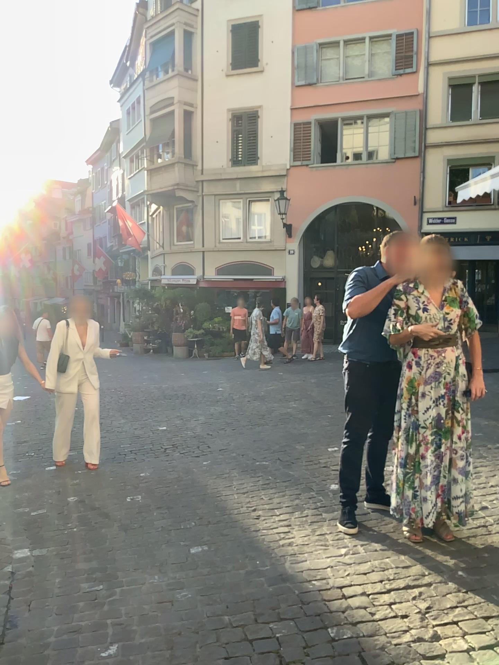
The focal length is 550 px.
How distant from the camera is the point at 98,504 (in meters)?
4.03

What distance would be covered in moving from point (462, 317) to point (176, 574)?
2.14 m

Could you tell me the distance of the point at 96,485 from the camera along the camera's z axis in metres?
4.48

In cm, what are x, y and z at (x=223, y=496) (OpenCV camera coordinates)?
(-18, 127, 409)

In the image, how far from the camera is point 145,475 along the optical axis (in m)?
4.69

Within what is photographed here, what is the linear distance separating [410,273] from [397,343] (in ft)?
1.39

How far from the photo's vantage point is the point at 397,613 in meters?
2.46

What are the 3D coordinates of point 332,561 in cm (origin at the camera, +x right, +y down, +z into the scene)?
(46, 128, 298)

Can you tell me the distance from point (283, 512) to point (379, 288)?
1645mm

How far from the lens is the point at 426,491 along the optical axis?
3213mm

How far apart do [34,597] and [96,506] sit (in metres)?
1.28

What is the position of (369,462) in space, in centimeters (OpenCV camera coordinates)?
(81, 92, 369)

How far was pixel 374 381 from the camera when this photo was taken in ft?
11.4

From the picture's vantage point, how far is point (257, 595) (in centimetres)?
266

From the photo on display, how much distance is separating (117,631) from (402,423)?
1861 millimetres

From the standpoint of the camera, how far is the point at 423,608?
2494mm

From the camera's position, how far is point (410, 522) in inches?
127
